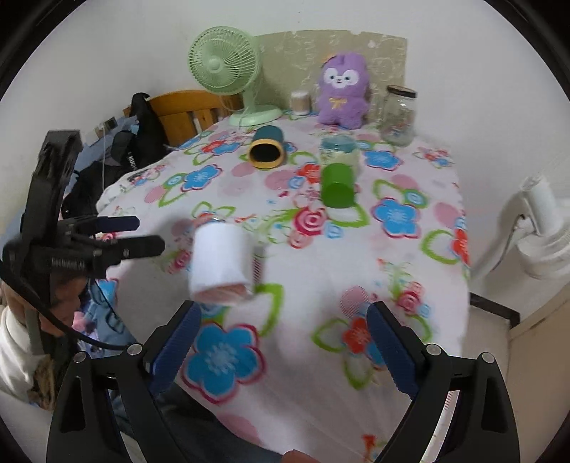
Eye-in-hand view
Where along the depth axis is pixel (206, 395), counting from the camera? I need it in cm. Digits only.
16.9
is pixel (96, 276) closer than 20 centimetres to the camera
Yep.
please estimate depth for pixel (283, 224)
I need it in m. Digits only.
0.302
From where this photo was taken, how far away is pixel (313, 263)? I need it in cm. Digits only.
25.8
